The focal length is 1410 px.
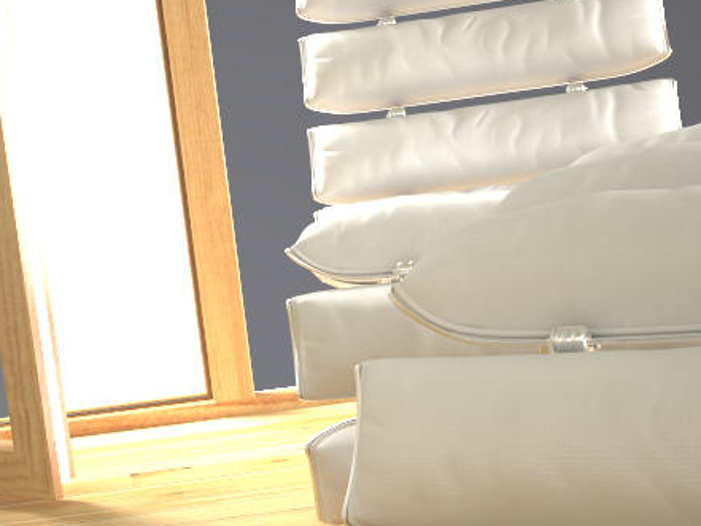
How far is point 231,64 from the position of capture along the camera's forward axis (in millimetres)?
2734

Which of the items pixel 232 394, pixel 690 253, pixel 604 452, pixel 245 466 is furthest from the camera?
pixel 232 394

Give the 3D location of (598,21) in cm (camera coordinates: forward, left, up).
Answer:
(226, -38, 37)

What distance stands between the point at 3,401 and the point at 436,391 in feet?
4.28

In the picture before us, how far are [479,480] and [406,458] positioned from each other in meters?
0.05

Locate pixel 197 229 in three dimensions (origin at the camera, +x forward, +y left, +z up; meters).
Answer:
(2.72, 0.29, 0.06)

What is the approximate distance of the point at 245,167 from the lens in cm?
274

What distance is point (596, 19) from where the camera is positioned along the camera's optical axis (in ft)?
7.40

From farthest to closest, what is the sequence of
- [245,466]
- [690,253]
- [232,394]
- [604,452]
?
[232,394]
[245,466]
[690,253]
[604,452]

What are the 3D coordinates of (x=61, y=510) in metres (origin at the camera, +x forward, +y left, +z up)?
(2.03, 0.43, -0.37)

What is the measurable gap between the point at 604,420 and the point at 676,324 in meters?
0.13

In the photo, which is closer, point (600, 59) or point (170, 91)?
point (600, 59)

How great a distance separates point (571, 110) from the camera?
2.22 m

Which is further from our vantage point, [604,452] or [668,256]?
[668,256]

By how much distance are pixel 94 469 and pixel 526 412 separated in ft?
5.10

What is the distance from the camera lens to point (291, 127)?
275cm

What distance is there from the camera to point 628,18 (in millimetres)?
2255

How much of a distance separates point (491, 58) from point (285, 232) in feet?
2.16

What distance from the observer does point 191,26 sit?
2700 mm

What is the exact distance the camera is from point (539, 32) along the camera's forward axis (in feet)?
7.41

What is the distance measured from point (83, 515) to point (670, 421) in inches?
50.8

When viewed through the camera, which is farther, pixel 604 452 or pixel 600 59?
pixel 600 59

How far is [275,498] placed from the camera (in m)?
1.97
